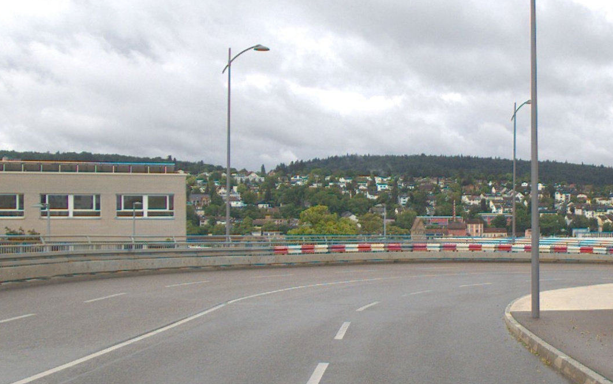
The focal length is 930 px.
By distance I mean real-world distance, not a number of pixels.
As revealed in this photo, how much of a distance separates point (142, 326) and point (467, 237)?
3494cm

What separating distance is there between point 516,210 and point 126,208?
29220mm

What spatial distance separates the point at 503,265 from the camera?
4728cm

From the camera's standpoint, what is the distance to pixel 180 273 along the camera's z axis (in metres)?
33.7

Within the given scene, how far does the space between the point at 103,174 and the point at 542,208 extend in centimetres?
5290

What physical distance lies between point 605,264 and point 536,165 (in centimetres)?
3709

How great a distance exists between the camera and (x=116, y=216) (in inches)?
2659

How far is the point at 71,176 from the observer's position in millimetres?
67039

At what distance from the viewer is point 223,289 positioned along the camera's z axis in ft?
87.2

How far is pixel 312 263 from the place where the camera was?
42230mm

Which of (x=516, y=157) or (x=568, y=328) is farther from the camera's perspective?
(x=516, y=157)

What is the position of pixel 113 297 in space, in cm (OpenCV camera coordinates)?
(-462, 241, 2293)

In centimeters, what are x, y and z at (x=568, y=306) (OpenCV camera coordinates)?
(600, 251, 2085)

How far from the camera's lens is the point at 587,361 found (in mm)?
11008

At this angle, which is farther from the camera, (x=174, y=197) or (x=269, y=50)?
(x=174, y=197)

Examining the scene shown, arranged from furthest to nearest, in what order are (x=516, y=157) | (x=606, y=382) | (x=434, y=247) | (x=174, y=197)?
(x=174, y=197), (x=516, y=157), (x=434, y=247), (x=606, y=382)

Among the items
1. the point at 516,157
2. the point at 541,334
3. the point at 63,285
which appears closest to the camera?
the point at 541,334

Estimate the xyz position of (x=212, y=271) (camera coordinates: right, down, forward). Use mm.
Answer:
(-3572, 2889, 36095)

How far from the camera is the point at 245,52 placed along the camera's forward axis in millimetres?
38385

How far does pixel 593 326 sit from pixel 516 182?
37182 mm

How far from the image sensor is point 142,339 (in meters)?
14.4

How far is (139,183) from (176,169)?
3.18m

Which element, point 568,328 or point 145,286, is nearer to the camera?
point 568,328
